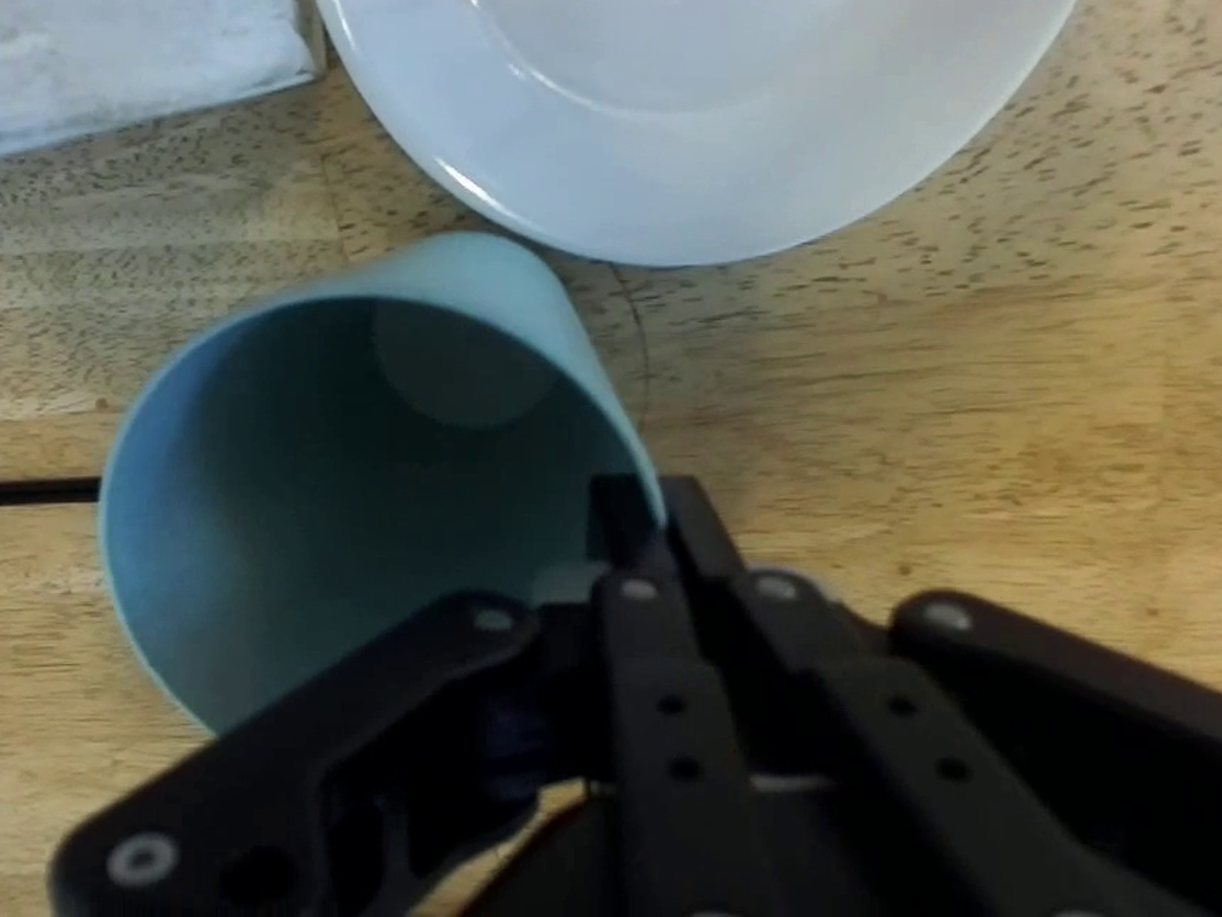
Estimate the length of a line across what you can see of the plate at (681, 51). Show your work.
Physical span: about 14.3 cm
Edge pixels: (354, 80), (1025, 80)
Span in the image = 1025 - 354 = 671 px
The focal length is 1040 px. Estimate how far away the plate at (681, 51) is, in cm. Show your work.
Distance = focal length * physical span / span in the image = 1040 * 14.3 / 671 = 22.2 cm
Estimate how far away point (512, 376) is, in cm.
28.1
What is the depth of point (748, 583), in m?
0.129
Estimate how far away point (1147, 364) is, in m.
0.250
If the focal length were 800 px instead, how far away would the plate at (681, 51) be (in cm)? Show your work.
Distance = focal length * physical span / span in the image = 800 * 14.3 / 671 = 17.0 cm
